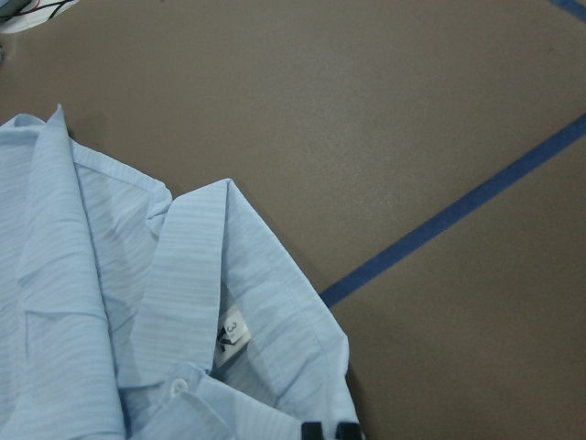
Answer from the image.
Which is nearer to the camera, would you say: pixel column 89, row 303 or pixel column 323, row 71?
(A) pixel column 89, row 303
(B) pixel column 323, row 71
A
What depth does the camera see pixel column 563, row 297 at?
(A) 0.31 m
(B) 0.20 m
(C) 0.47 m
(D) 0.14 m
B
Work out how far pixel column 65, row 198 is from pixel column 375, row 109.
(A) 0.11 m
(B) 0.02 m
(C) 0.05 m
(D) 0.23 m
D
